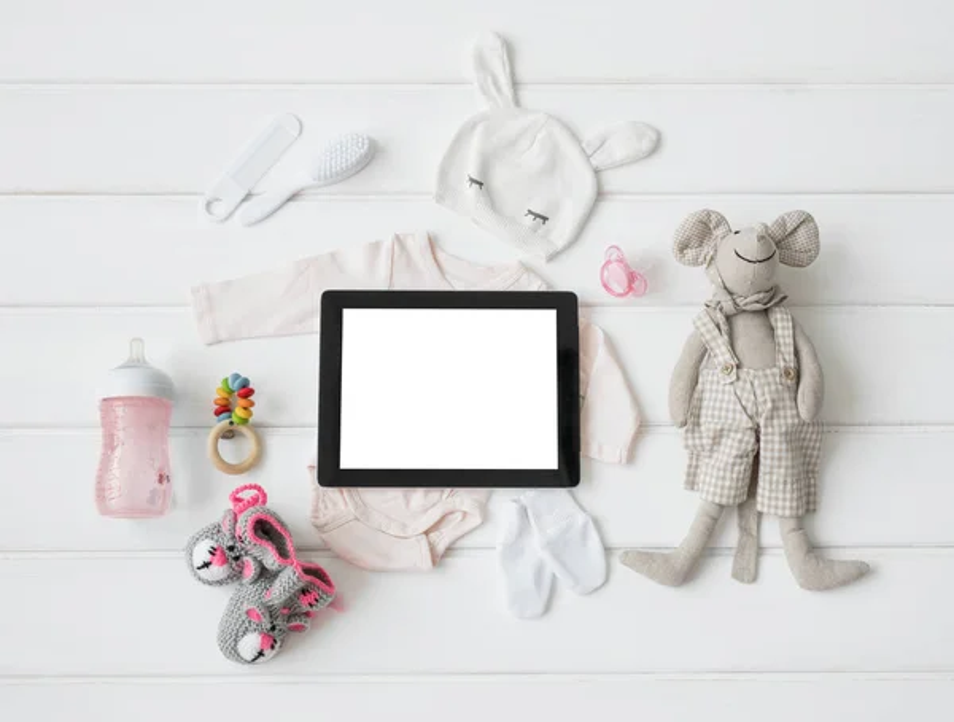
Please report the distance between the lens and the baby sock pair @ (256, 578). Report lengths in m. 1.33 m
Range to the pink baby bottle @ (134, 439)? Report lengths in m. 1.36 m
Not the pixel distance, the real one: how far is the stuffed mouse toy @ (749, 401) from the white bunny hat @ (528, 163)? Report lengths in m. 0.31 m
